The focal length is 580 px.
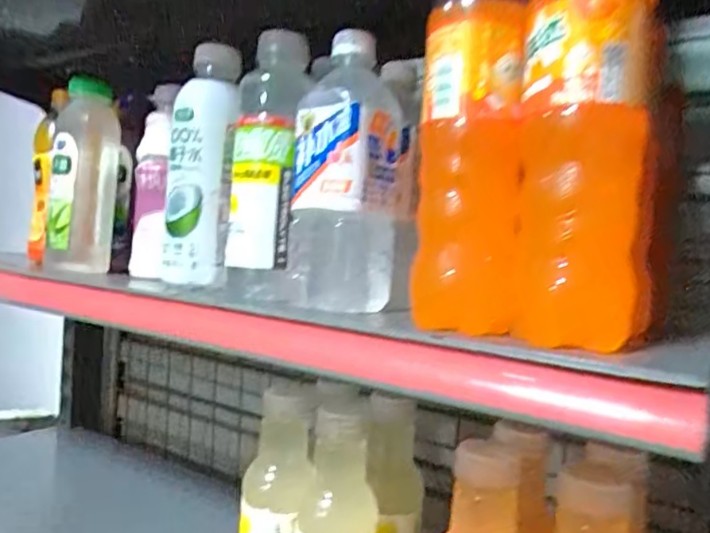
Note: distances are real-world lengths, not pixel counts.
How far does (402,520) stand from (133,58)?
21.66 inches

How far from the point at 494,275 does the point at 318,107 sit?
0.17 meters

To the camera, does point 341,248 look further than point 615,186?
Yes

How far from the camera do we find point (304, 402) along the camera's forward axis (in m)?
0.47

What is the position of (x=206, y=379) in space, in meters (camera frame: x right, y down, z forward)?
(-0.227, 0.173, 0.882)

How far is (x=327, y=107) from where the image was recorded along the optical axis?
1.280 feet

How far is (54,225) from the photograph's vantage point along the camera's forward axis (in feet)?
1.97

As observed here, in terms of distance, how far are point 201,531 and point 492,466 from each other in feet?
1.32

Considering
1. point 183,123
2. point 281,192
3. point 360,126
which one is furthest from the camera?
point 183,123

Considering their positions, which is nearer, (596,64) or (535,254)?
(596,64)

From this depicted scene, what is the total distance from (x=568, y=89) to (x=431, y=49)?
0.09m

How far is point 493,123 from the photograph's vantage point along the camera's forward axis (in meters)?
0.32

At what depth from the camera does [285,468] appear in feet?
1.59

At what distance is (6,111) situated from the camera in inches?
34.01

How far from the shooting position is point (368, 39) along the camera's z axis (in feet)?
1.30

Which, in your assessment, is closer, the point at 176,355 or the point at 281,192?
the point at 281,192

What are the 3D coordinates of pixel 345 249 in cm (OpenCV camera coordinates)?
(-0.7, -1.2, 39.8)

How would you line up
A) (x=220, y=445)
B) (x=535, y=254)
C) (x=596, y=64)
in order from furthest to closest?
(x=220, y=445) > (x=535, y=254) > (x=596, y=64)

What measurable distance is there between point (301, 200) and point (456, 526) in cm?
23.9

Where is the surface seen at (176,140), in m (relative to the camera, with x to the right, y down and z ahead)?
(-0.156, -0.110, 0.504)

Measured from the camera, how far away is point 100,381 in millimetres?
1002

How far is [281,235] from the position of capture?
0.43 m

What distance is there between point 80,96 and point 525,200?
51.1 cm
